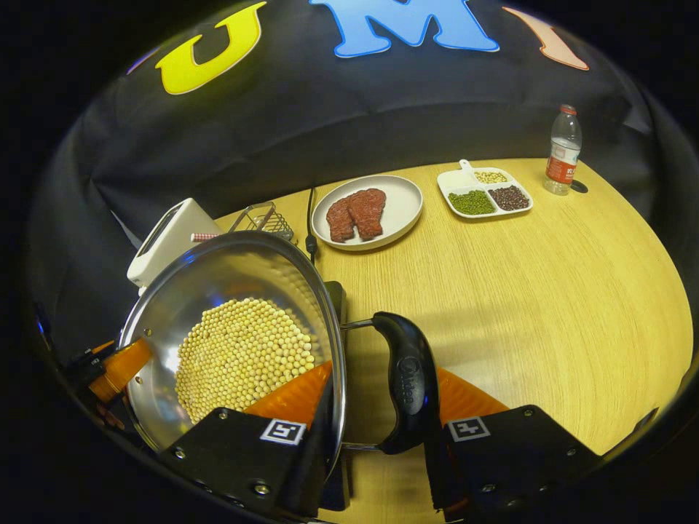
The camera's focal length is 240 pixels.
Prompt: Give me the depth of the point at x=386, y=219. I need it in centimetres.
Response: 41

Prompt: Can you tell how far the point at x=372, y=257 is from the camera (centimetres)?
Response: 37

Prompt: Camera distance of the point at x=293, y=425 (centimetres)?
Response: 6

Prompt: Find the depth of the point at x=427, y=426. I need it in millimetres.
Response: 68

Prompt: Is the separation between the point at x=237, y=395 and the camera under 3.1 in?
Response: no

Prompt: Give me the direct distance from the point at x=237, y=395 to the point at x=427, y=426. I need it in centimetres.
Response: 17

